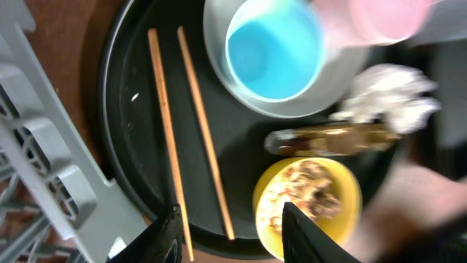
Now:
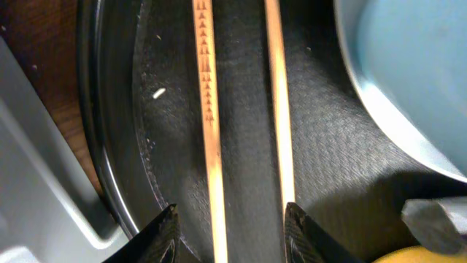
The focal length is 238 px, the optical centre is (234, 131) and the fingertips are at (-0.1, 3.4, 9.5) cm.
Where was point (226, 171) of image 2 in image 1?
[177, 148]
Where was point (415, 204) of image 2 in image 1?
[268, 137]
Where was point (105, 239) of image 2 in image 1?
[110, 181]
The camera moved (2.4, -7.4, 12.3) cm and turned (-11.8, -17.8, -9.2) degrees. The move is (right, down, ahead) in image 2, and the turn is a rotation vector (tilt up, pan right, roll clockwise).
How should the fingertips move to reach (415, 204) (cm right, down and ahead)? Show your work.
In image 1: (268, 137)
Lens distortion: small
With the camera's turn undone = (268, 137) rotated by (11.8, 17.8, 9.2) degrees = (353, 98)
Shift in y = 98 - 204 = -106 px
Pixels from centre = 98 - 131 = -33 px
Depth = (focal length × move down - pixels from centre × move ahead) / shift = (238 × (-7.4) - (-33) × 12.3) / (-106) = (-1761.2 - (-405.9)) / (-106) = -1355.3 / (-106) = 12.8 cm
Right of the camera ≈ 9.9 cm
Down from the camera ≈ 4.0 cm
From the fingertips = (right, down, depth) - fingertips = (9.9, 4.0, 12.8) - (-0.1, 3.4, 9.5) = (10.0, 0.6, 3.3) cm
Between the fingers? no
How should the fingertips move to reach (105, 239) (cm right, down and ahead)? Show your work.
In image 1: (110, 181)
Lens distortion: small
With the camera's turn undone = (110, 181) rotated by (11.8, 17.8, 9.2) degrees = (192, 116)
Shift in y = 116 - 239 = -123 px
Pixels from centre = 116 - 131 = -15 px
Depth = (focal length × move down - pixels from centre × move ahead) / shift = (238 × (-7.4) - (-15) × 12.3) / (-123) = (-1761.2 - (-184.5)) / (-123) = -1576.7 / (-123) = 12.8 cm
Right of the camera = (x - centre x) × depth / focal length = (105 - 234) × 12.8 / 238 = -6.9 cm
Down from the camera = (y - centre y) × depth / focal length = (239 - 131) × 12.8 / 238 = 5.8 cm
From the fingertips = (right, down, depth) - fingertips = (-6.9, 5.8, 12.8) - (-0.1, 3.4, 9.5) = (-6.8, 2.4, 3.3) cm
Between the fingers? no
